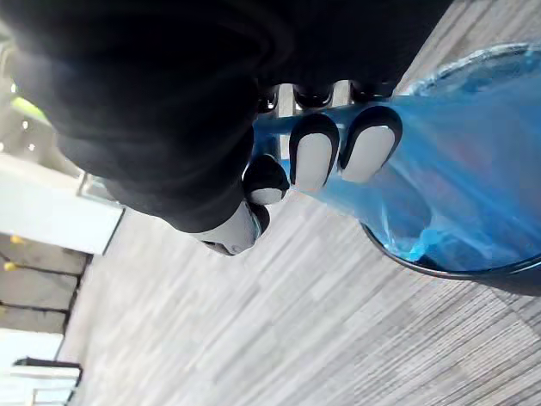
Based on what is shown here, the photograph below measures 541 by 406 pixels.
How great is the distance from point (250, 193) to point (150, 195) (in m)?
0.050

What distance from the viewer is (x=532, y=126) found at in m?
0.171

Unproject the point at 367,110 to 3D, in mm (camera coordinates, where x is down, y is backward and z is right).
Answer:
(-34, -98, 36)

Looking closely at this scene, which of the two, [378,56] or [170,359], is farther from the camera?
[170,359]

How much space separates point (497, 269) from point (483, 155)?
86mm

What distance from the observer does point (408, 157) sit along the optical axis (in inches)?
7.02

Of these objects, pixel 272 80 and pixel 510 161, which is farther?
pixel 510 161

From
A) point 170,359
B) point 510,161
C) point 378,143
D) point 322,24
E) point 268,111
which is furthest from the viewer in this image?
point 170,359

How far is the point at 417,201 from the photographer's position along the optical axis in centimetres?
20.0

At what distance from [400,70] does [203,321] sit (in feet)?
3.393

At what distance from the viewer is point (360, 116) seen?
98 millimetres

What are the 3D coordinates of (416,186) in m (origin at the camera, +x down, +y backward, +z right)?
(-0.012, -0.191, 0.107)

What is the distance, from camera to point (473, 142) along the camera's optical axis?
0.571 ft

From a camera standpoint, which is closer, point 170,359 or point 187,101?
point 187,101

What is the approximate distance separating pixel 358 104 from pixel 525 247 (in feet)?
0.604

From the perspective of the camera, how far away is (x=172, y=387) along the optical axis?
95.8 cm

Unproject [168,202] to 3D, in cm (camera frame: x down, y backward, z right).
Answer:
(0.0, -8.4, -3.3)

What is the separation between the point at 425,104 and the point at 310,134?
10.0 cm

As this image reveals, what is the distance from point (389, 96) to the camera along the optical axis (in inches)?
4.09

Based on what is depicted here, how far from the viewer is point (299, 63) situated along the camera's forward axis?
78 mm

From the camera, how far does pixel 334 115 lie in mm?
109

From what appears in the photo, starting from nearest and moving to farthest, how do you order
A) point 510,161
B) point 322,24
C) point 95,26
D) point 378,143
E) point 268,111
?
point 95,26 → point 322,24 → point 378,143 → point 268,111 → point 510,161

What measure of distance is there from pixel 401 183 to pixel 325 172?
10.5 centimetres
